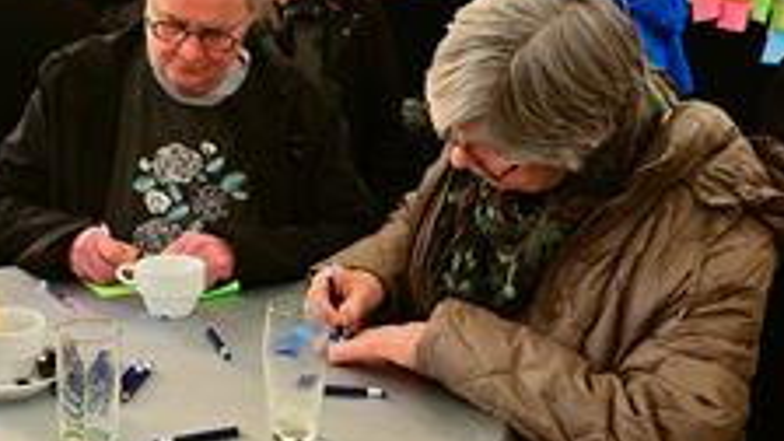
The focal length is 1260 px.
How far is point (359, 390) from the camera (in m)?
1.52
